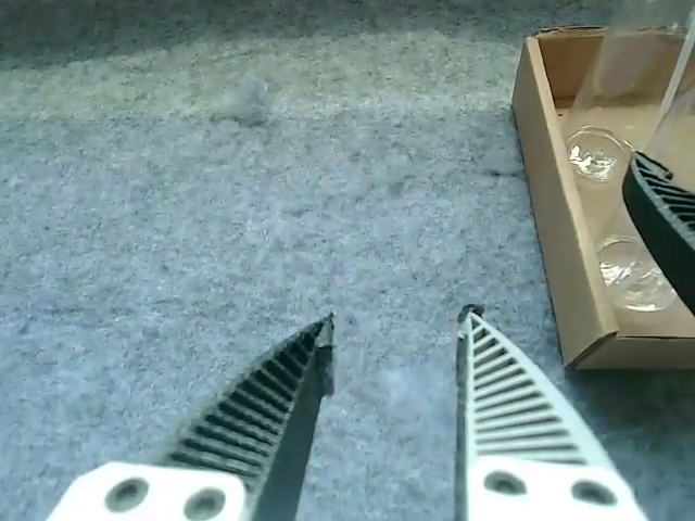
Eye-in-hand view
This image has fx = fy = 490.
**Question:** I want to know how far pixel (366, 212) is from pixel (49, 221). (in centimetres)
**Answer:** ~16.4 centimeters

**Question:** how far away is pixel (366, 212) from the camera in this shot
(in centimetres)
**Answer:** ~24.4 centimeters

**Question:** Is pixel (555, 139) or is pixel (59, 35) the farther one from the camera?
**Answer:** Pixel (59, 35)

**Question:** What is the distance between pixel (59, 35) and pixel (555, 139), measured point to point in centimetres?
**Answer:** ~31.9 centimeters

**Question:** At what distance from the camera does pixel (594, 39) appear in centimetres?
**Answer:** ~24.0 centimeters

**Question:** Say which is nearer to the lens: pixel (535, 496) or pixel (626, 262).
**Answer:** Pixel (535, 496)

